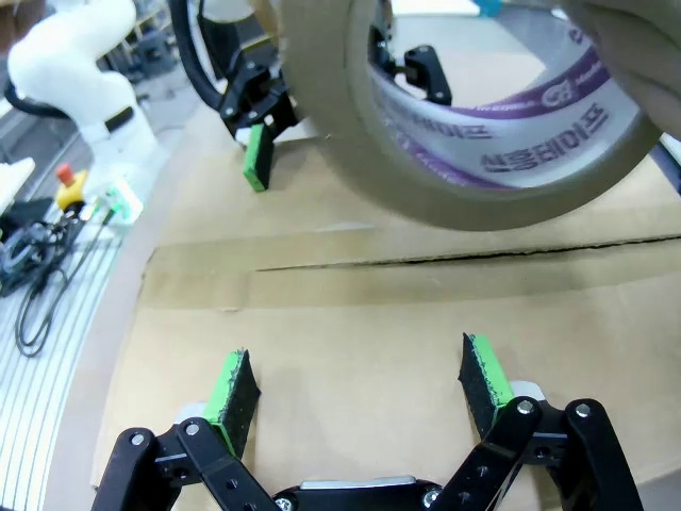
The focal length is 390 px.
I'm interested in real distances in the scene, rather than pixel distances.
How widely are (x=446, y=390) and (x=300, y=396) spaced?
58 millimetres

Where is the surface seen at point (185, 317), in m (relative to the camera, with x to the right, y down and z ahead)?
(-0.078, 0.027, 0.183)

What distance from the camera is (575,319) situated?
0.149 metres

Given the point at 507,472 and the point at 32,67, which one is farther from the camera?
the point at 32,67

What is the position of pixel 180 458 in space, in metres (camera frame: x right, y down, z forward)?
(-0.042, 0.050, 0.086)

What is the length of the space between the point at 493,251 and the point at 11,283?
0.829m

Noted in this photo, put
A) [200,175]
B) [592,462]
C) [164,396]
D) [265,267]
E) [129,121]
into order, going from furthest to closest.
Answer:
[129,121], [200,175], [265,267], [164,396], [592,462]

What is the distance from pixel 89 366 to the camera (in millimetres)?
295

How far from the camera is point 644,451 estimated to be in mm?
103

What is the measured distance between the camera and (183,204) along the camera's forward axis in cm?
24.2

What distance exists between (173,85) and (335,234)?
360.9 centimetres

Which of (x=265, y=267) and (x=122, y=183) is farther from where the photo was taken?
(x=122, y=183)

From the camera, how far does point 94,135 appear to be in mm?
516

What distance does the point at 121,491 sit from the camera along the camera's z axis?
6.8 centimetres

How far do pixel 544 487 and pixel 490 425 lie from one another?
4.1 centimetres

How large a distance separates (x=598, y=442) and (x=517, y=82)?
1.929ft

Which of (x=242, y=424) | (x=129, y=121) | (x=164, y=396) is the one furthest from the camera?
(x=129, y=121)

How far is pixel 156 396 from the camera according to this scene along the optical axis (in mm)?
157

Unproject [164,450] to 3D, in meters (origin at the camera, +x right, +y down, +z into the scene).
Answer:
(-0.047, 0.050, 0.088)

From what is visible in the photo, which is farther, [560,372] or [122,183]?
[122,183]

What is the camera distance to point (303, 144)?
0.265 meters

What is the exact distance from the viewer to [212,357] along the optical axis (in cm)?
16.8

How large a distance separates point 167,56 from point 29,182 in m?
1.926
